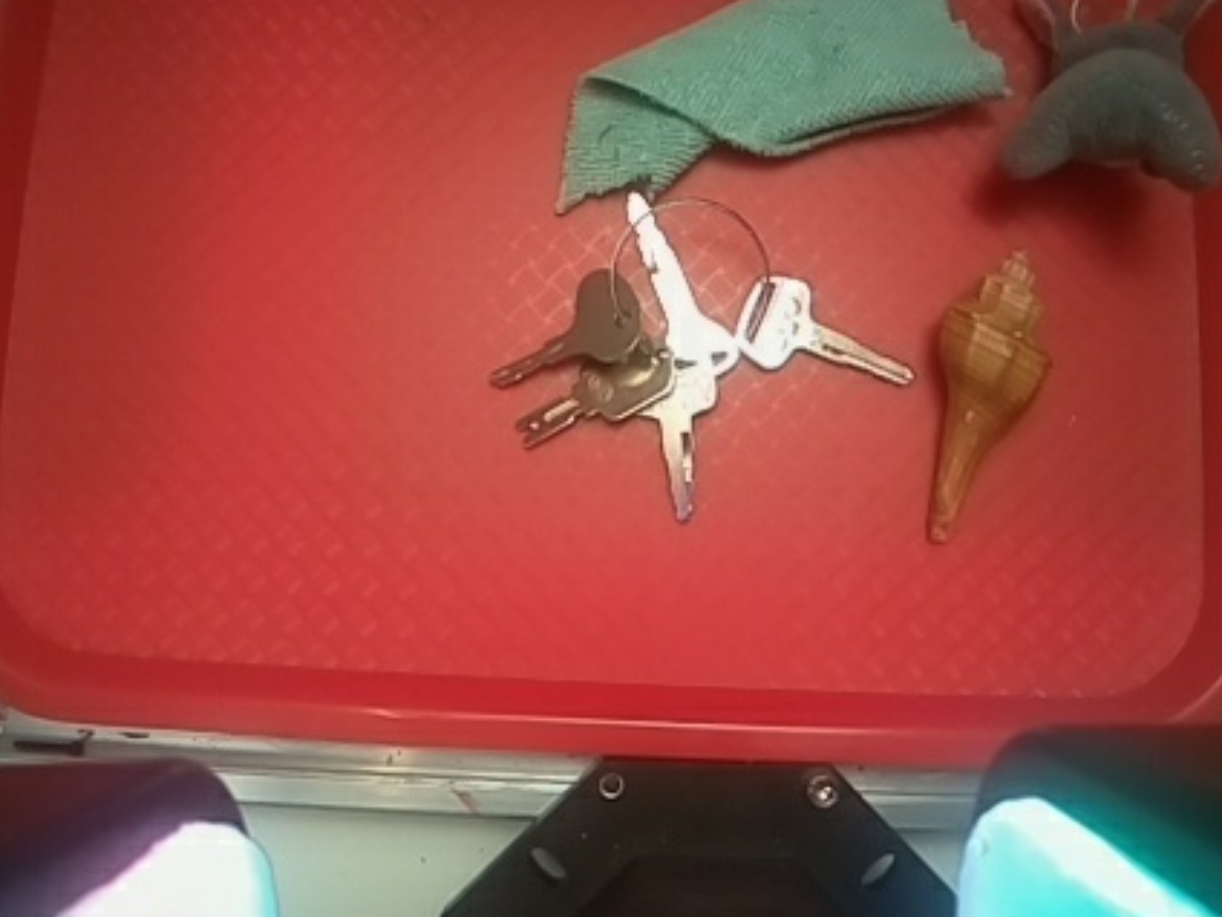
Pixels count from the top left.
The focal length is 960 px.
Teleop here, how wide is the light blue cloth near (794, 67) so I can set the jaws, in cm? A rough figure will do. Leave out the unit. 5
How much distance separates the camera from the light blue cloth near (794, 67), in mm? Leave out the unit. 293
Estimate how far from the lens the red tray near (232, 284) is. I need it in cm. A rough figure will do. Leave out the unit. 29
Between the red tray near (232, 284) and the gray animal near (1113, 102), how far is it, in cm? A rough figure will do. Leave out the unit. 26
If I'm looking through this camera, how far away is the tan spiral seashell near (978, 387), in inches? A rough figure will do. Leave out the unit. 11
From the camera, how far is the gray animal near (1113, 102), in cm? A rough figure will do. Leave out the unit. 26
